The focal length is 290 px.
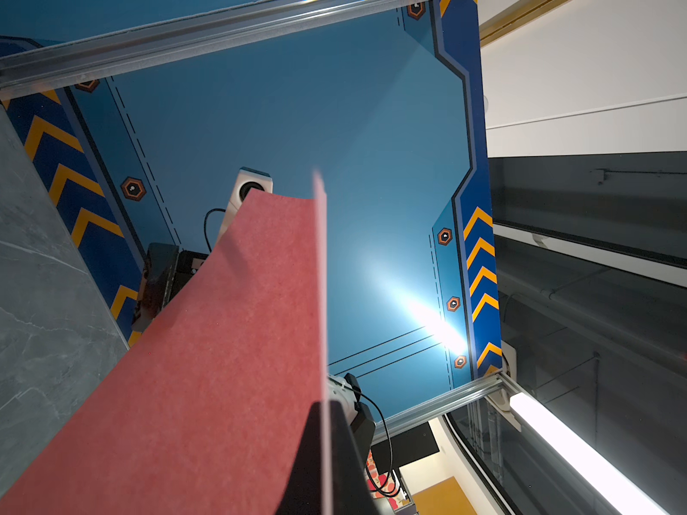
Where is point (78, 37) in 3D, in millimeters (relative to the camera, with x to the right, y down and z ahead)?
(-445, -346, 455)

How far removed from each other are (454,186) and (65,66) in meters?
0.83

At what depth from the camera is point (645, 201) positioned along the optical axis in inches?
87.61

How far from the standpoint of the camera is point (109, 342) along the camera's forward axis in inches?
20.47

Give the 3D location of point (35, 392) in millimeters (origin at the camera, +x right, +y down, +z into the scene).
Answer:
(-405, 166, 359)

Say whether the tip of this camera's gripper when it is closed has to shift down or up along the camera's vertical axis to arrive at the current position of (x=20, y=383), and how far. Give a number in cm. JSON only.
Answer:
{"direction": "down", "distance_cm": 10.0}

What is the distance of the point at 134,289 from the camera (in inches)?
24.16

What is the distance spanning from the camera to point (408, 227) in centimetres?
75.4

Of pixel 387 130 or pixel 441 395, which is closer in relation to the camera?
pixel 387 130

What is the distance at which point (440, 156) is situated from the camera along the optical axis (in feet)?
2.39

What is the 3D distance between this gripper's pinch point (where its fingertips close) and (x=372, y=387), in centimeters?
83.0

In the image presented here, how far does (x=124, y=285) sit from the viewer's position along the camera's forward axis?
0.61 m

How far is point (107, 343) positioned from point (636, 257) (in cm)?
217.2

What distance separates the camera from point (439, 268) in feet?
2.66

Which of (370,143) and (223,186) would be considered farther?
(370,143)

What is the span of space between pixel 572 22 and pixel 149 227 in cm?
202.7

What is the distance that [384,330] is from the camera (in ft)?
2.69

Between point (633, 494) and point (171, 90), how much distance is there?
1.21m

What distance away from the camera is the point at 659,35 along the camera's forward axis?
120.8 centimetres

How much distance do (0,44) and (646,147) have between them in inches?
84.00

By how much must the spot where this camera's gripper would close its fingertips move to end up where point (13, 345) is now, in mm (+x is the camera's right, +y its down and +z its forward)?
(-417, 57, 251)

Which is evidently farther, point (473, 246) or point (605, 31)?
point (605, 31)

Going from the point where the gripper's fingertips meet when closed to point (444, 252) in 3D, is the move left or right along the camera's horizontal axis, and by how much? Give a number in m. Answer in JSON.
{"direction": "right", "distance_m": 0.278}

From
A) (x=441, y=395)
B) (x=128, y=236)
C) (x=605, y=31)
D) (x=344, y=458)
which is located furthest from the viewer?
(x=605, y=31)

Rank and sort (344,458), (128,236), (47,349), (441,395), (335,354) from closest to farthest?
(344,458)
(47,349)
(128,236)
(335,354)
(441,395)

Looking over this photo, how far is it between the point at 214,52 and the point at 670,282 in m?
2.06

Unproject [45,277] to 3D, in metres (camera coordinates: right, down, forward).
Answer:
(-0.461, 0.029, 0.422)
